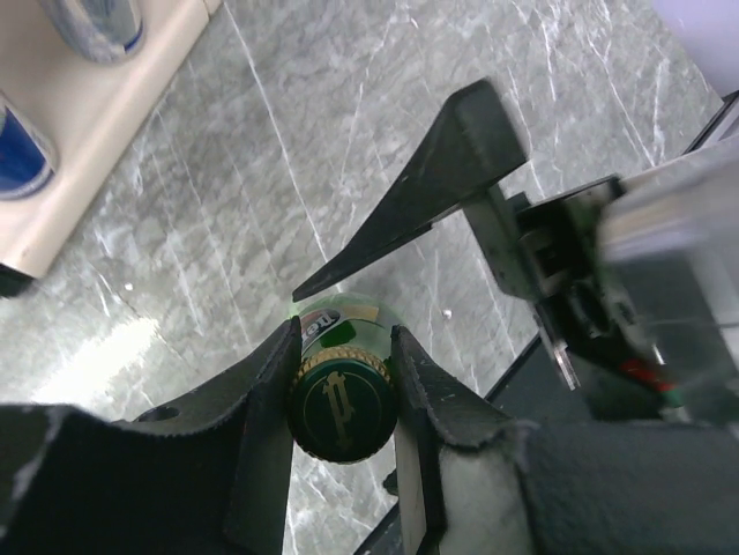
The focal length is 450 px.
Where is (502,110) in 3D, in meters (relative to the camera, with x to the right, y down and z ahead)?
(0.030, -0.037, 0.099)

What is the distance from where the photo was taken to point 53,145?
0.944ft

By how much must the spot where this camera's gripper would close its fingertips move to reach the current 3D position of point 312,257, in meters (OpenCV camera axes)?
(-0.038, -0.036, 0.205)

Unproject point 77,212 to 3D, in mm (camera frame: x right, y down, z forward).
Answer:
(-194, -46, 300)

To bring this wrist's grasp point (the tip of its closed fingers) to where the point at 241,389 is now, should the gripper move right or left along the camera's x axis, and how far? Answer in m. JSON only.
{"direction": "left", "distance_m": 0.019}

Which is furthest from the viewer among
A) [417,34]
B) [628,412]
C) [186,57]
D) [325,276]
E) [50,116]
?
[417,34]

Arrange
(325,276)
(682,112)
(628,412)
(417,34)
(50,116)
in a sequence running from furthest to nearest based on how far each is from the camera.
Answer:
(682,112) > (417,34) > (50,116) > (325,276) > (628,412)

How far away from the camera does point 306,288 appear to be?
17.8cm

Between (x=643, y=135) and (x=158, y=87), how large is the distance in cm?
46.4

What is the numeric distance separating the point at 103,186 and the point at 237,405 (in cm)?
30.2

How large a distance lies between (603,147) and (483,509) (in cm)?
50.1

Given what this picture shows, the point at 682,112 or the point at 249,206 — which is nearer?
the point at 249,206

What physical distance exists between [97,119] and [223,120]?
8.6 centimetres

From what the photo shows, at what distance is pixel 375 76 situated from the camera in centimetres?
38.8

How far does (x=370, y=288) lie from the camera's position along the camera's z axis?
364 millimetres

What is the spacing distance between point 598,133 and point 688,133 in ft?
0.409

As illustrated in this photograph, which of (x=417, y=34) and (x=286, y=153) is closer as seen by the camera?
(x=286, y=153)

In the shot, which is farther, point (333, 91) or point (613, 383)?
point (333, 91)

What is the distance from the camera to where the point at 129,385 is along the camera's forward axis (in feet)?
1.010

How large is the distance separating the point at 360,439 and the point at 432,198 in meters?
0.066

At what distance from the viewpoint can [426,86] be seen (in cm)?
40.1

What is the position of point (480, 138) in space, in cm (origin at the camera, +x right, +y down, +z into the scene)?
(2.5, -3.2, 10.1)

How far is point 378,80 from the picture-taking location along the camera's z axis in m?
0.388

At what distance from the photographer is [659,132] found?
18.75 inches

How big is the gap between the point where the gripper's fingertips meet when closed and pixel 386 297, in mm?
219

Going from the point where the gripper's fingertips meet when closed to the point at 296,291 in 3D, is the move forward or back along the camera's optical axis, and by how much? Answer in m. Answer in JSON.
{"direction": "forward", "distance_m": 0.036}

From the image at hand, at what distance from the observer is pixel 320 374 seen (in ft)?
0.355
